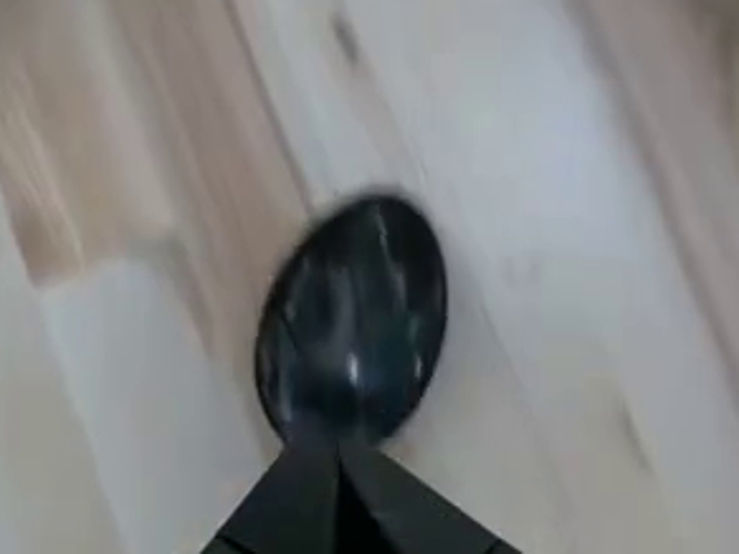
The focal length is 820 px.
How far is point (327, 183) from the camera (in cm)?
21.1
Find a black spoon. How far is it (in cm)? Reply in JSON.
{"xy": [355, 309], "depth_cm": 19.4}
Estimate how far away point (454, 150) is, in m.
0.20
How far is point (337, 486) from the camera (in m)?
0.09
